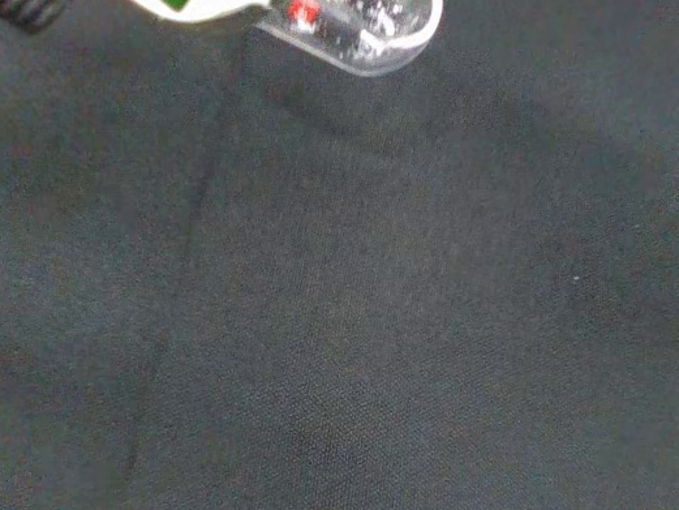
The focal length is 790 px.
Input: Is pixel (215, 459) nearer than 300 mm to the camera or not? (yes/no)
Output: Yes.
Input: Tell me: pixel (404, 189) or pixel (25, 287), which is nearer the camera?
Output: Pixel (25, 287).
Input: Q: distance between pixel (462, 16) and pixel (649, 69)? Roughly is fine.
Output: 58 mm.
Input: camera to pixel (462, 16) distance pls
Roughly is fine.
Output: 224 mm.
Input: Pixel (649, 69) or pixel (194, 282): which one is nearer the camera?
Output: Pixel (194, 282).
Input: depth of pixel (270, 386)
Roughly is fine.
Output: 172 mm.
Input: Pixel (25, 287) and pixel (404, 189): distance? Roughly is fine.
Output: 89 mm.
